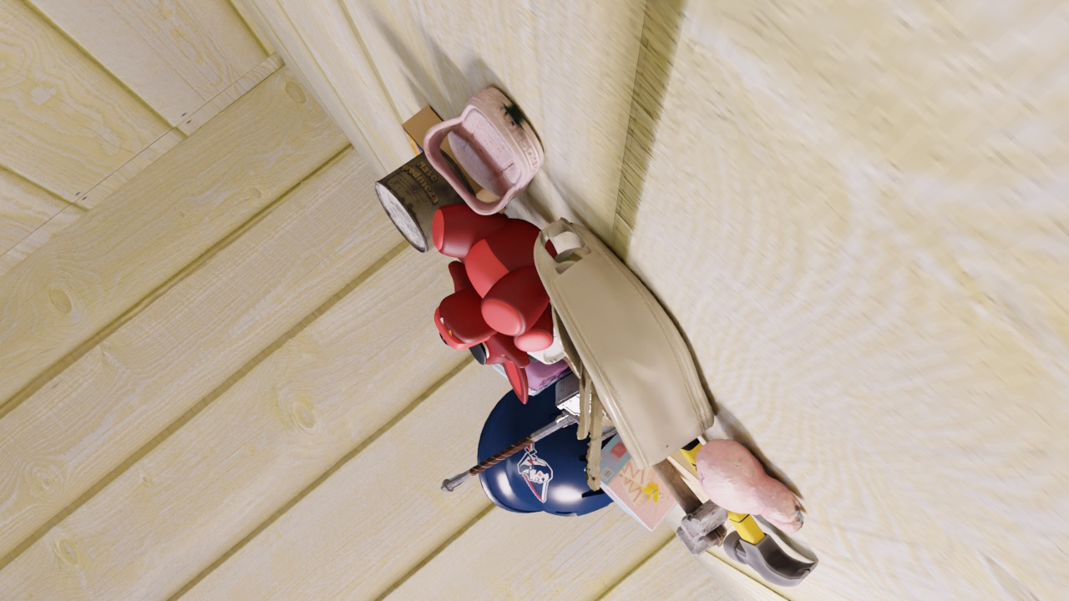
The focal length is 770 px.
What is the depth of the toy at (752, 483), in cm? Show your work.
Opposite edges: (701, 446), (792, 533)
Physical size parallel to the image plane ≈ 11.4 cm
Apparent size = √((792 − 701)² + (533 − 446)²) = 126 px
Distance from the camera = focal length × physical size / apparent size = 770 × 11.4 / 126 = 69.7 cm
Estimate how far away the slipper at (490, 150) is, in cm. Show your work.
Opposite edges: (431, 127), (504, 208)
Physical size parallel to the image plane ≈ 9.6 cm
Apparent size = √((504 − 431)² + (208 − 127)²) = 109 px
Distance from the camera = focal length × physical size / apparent size = 770 × 9.6 / 109 = 67.8 cm
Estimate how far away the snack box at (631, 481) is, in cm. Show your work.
Opposite edges: (601, 450), (667, 514)
Physical size parallel to the image plane ≈ 12.5 cm
Apparent size = √((667 − 601)² + (514 − 450)²) = 92 px
Distance from the camera = focal length × physical size / apparent size = 770 × 12.5 / 92 = 104.6 cm
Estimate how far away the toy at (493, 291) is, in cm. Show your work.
Opposite edges: (518, 218), (521, 401)
Physical size parallel to the image plane ≈ 18.7 cm
Apparent size = √((521 − 518)² + (401 − 218)²) = 183 px
Distance from the camera = focal length × physical size / apparent size = 770 × 18.7 / 183 = 78.7 cm
